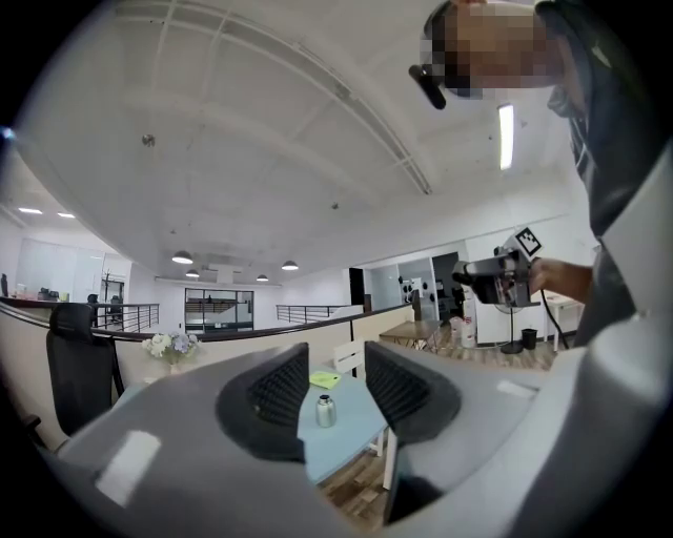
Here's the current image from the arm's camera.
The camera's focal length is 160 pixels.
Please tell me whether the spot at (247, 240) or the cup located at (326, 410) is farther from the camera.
the spot at (247, 240)
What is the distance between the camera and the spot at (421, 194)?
3.40 metres
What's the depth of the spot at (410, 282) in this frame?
5.19 metres
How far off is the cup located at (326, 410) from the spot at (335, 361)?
0.71 metres
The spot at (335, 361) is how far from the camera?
1.11 metres
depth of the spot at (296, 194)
3.40 metres
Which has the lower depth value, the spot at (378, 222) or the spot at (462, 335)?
the spot at (462, 335)
